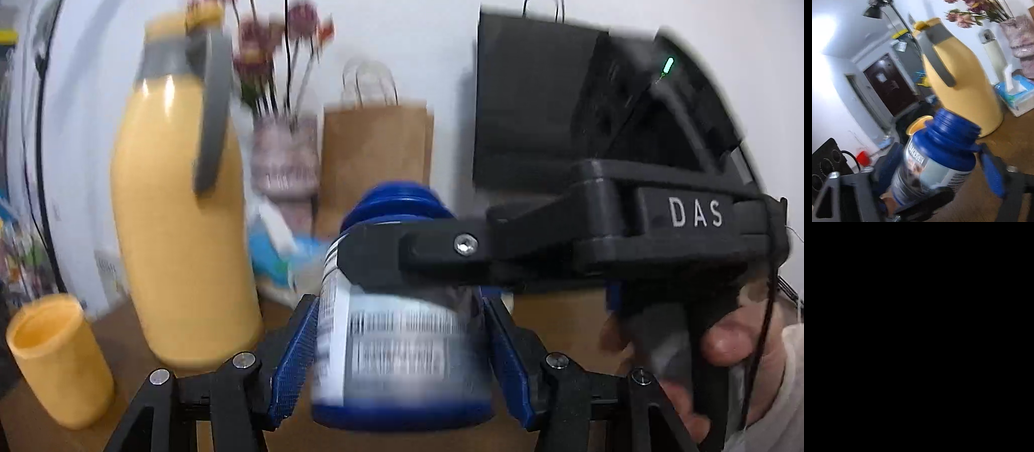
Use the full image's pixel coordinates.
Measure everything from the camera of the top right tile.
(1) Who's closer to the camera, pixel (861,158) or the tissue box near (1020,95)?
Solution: tissue box near (1020,95)
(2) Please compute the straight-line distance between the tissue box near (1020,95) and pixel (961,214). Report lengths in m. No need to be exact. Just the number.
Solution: 0.28
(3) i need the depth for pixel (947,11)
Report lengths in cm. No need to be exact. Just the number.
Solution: 74
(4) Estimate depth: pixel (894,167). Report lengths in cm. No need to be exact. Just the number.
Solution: 10
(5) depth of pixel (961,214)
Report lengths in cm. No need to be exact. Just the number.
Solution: 15
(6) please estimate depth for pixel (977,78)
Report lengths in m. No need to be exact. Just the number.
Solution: 0.25
